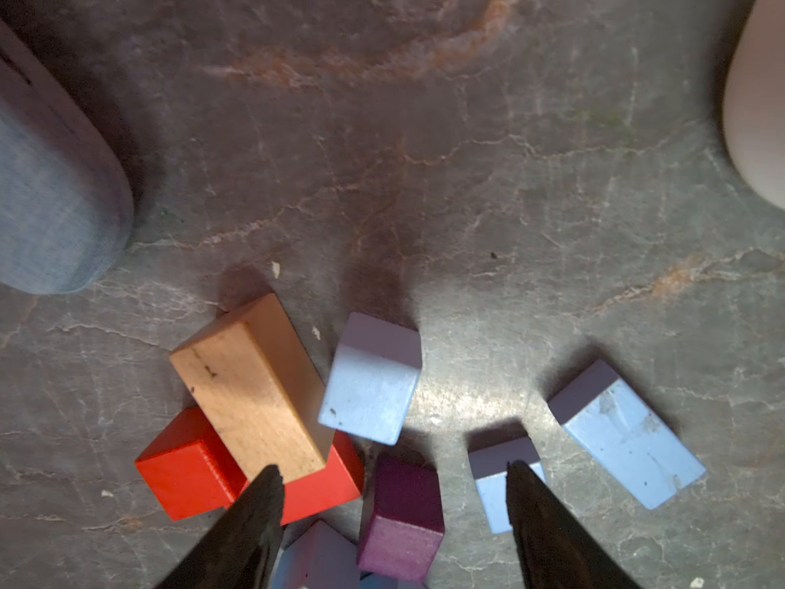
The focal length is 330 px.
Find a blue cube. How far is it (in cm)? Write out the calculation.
Location: (370, 387)
Opposite edges: (331, 366), (414, 392)
Size in pixels = √((414 - 331)² + (392 - 366)²) = 87 px
Physical size ≈ 2.9 cm
Distance = focal length · physical size / size in pixels = 330 · 2.9 / 87 = 11.0 cm
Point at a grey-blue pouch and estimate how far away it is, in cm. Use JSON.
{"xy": [5, 179], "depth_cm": 9.0}
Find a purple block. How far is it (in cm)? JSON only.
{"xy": [402, 515], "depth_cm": 12.9}
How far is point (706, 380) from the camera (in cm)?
14.1
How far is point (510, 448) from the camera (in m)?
0.145
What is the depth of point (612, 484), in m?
0.157
